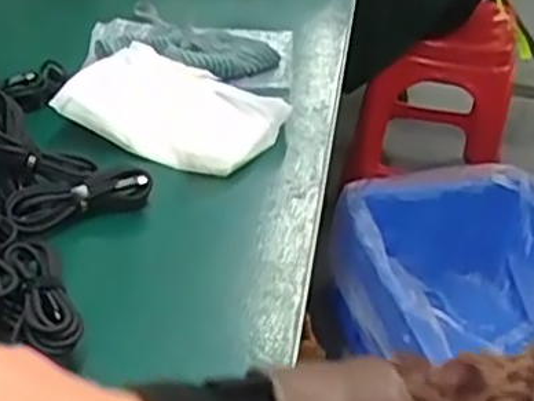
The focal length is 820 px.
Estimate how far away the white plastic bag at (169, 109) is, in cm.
70.8
